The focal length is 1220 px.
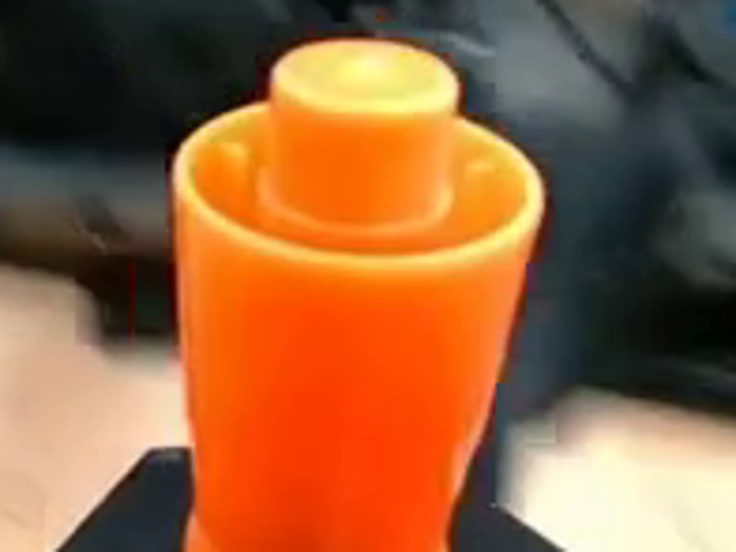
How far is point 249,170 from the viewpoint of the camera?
0.209 feet

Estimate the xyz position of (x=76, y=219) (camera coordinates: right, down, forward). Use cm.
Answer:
(-3.9, -0.7, 15.7)

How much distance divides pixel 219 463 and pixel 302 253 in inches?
0.61

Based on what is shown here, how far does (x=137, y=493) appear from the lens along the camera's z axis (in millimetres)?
92

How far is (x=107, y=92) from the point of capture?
0.153 metres

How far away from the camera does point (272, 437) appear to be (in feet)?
0.215

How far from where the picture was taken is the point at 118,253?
16.0 centimetres

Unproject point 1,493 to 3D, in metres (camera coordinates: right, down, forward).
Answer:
(-0.123, 0.073, 0.394)

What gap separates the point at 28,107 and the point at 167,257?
0.027m

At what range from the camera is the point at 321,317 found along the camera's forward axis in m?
0.061

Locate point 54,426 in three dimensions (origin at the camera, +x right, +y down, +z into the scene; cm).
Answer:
(-11.5, 5.5, 43.2)

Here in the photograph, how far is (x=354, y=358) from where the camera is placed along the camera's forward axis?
0.204ft

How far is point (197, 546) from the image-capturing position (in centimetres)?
7.4

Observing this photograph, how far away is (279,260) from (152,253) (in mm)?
104

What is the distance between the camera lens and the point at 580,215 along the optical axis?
140 mm
